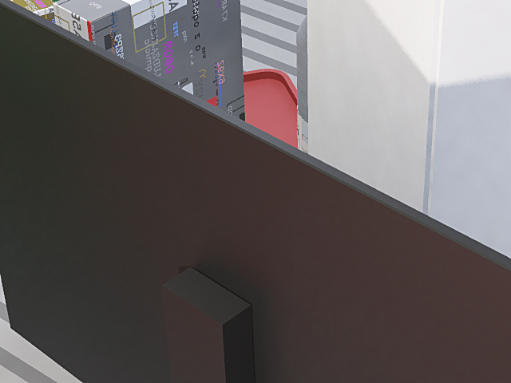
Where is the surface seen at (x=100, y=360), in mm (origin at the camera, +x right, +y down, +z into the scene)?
(-120, 131, 988)

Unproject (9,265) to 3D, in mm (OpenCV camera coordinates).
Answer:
(-199, 60, 1029)

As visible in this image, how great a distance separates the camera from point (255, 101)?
149.5 centimetres

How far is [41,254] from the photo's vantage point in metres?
0.978

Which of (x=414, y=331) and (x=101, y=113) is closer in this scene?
(x=414, y=331)

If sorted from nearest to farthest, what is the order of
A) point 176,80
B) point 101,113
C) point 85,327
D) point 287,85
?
point 101,113 → point 85,327 → point 176,80 → point 287,85

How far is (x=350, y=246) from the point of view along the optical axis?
0.694m

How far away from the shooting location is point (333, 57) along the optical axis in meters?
0.945

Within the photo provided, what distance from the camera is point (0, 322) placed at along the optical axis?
3.946 ft

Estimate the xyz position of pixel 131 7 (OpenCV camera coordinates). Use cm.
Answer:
(-10.7, -15.9, 110.3)

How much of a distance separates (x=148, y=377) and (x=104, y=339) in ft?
0.162

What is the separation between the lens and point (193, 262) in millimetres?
820

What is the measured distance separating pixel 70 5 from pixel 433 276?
21.74 inches

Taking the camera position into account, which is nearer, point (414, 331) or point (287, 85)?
point (414, 331)

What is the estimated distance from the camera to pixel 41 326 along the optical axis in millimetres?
1038

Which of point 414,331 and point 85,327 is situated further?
point 85,327

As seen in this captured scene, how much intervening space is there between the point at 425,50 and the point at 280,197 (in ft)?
0.417

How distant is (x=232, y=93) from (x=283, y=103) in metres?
0.249

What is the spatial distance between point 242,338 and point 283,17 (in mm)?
921

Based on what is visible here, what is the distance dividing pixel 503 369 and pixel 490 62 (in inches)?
7.79

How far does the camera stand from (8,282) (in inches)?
41.18

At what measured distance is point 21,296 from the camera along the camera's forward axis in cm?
103.9

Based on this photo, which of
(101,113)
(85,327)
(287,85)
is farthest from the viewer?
(287,85)
